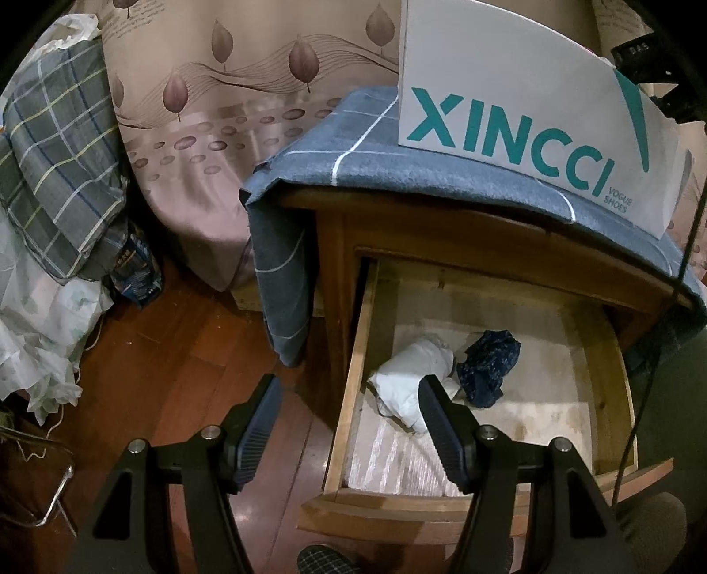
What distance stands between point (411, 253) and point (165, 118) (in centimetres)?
57.0

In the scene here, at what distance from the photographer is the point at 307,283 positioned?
0.274 meters

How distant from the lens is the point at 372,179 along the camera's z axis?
0.392 feet

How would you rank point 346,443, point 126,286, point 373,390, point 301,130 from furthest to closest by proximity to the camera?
1. point 126,286
2. point 301,130
3. point 373,390
4. point 346,443

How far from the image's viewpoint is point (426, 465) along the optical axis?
23.6 centimetres

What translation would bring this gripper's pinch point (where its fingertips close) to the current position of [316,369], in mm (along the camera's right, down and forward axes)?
(-74, 113, 460)

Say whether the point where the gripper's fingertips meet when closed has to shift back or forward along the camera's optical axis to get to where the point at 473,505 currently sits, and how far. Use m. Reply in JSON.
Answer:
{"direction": "back", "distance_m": 0.084}

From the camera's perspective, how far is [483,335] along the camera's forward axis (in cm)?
30.8

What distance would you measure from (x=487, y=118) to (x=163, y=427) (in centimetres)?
76.3

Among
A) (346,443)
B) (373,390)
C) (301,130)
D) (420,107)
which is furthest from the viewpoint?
(301,130)

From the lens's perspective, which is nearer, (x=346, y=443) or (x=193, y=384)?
(x=346, y=443)

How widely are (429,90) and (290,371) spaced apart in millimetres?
572

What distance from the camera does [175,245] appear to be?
0.683 metres

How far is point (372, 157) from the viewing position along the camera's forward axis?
0.414 feet

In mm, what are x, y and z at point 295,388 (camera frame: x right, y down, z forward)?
(-116, 184, 562)

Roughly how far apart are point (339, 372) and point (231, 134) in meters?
0.484

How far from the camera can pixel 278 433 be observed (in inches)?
19.70

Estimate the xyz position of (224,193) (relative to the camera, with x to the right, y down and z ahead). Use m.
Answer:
(-0.260, -0.230, 0.492)

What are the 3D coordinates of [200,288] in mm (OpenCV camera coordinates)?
(-448, -43, 732)

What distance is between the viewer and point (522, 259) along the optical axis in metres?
0.181

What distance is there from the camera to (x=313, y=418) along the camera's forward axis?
1.713 ft

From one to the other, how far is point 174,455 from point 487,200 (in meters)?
0.165

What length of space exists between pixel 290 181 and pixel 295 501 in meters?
0.535

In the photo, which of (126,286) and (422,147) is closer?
(422,147)

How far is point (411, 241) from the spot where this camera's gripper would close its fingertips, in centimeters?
11.7

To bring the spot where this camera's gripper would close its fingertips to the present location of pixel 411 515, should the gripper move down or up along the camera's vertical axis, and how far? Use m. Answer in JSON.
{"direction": "down", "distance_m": 0.099}

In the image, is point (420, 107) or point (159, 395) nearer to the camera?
point (420, 107)
